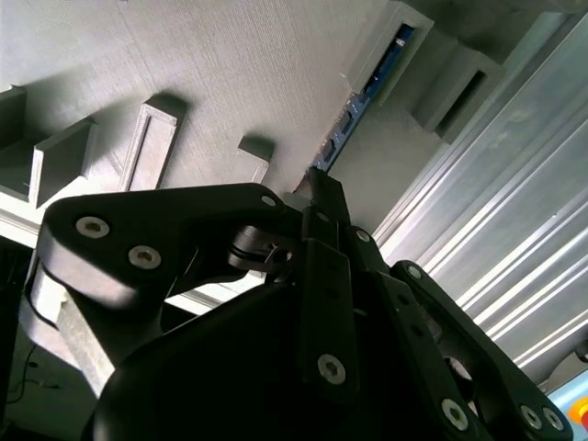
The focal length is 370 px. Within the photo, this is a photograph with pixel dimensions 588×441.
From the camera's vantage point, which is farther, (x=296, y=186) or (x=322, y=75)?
(x=296, y=186)

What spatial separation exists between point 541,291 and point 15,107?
322mm

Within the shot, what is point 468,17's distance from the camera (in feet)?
0.499

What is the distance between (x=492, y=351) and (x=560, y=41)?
0.476 feet

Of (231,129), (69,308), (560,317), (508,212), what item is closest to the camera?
(69,308)

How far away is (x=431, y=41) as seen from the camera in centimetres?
15.7

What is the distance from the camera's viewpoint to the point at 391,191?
198mm

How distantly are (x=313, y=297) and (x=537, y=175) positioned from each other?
0.573ft

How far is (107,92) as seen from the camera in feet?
0.569

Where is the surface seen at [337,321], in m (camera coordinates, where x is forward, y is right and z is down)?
(0.079, 0.010, 0.022)

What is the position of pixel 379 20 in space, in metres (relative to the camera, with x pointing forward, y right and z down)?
(0.147, 0.035, -0.080)

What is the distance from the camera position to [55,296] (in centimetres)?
7.4

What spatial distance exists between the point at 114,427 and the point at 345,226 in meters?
0.097

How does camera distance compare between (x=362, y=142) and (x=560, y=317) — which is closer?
(x=362, y=142)

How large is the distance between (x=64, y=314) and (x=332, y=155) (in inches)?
4.67

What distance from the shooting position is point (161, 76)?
0.169m

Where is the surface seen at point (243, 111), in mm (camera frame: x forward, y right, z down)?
(176, -24, -51)

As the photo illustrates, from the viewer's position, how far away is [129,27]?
158 mm

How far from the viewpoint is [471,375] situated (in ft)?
0.319

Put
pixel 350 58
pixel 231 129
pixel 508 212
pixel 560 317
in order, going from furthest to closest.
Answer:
pixel 560 317 > pixel 508 212 > pixel 231 129 > pixel 350 58

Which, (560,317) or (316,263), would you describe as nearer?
(316,263)

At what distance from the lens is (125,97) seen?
0.174 meters

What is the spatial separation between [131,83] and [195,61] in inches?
1.30
